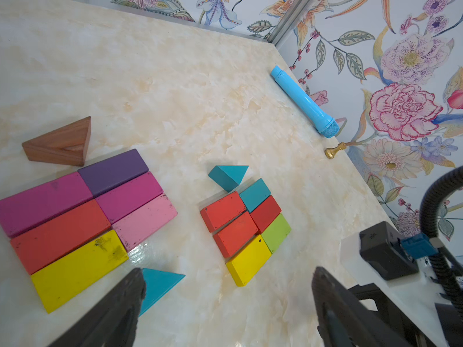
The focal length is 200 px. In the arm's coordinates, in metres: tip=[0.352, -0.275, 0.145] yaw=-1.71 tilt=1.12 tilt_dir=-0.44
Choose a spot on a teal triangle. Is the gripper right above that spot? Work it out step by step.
Teal triangle: pixel (161, 281)
Going straight down, the gripper lands at: (166, 289)
Error right in the image ≈ -0.006 m
Error up in the image ≈ 0.005 m
Image right, in the arm's axes = (cos(yaw), sin(yaw)) = (cos(-1.71), sin(-1.71)) = (-0.139, -0.990)
Image up, in the arm's axes = (-sin(yaw), cos(yaw)) = (0.990, -0.139)
Move = error right * image right + error up * image up = -0.006 * (-0.139, -0.990) + 0.005 * (0.990, -0.139) = (0.006, 0.005) m
New position = tip + move = (0.352, -0.275) + (0.006, 0.005) = (0.358, -0.270) m
Length of the move = sqrt(0.006^2 + 0.005^2) = 0.008 m
Lined up (within 0.02 m)? 0.008 < 0.02, so yes
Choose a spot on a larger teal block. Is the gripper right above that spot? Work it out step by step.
Larger teal block: pixel (256, 193)
Going straight down, the gripper lands at: (166, 289)
Error right in the image ≈ 0.122 m
Error up in the image ≈ 0.123 m
Image right, in the arm's axes = (cos(yaw), sin(yaw)) = (cos(-1.71), sin(-1.71)) = (-0.139, -0.990)
Image up, in the arm's axes = (-sin(yaw), cos(yaw)) = (0.990, -0.139)
Move = error right * image right + error up * image up = 0.122 * (-0.139, -0.990) + 0.123 * (0.990, -0.139) = (0.105, -0.138) m
New position = tip + move = (0.352, -0.275) + (0.105, -0.138) = (0.457, -0.413) m
Length of the move = sqrt(0.105^2 + (-0.138)^2) = 0.173 m
Lined up (within 0.02 m)? 0.173 >= 0.02, so no
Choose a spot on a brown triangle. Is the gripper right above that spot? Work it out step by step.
Brown triangle: pixel (61, 146)
Going straight down, the gripper lands at: (166, 289)
Error right in the image ≈ -0.113 m
Error up in the image ≈ 0.102 m
Image right, in the arm's axes = (cos(yaw), sin(yaw)) = (cos(-1.71), sin(-1.71)) = (-0.139, -0.990)
Image up, in the arm's axes = (-sin(yaw), cos(yaw)) = (0.990, -0.139)
Move = error right * image right + error up * image up = -0.113 * (-0.139, -0.990) + 0.102 * (0.990, -0.139) = (0.117, 0.098) m
New position = tip + move = (0.352, -0.275) + (0.117, 0.098) = (0.469, -0.177) m
Length of the move = sqrt(0.117^2 + 0.098^2) = 0.153 m
Lined up (within 0.02 m)? 0.153 >= 0.02, so no
